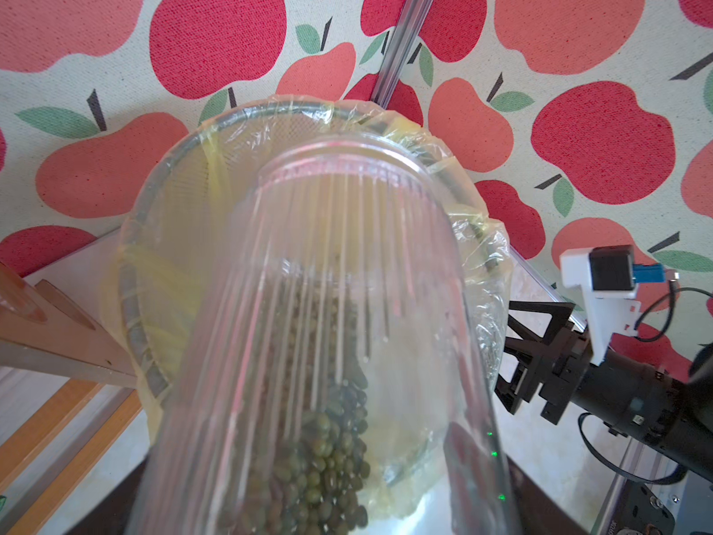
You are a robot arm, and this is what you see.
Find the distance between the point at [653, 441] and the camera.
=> 27 centimeters.
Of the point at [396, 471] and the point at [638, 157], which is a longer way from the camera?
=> It's the point at [638, 157].
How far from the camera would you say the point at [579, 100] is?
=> 48 centimeters or so.
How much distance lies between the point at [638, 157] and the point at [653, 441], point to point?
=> Straight line: 38 centimeters.
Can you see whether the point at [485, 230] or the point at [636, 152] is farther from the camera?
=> It's the point at [636, 152].
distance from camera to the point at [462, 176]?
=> It's roughly 20 centimeters from the lens.
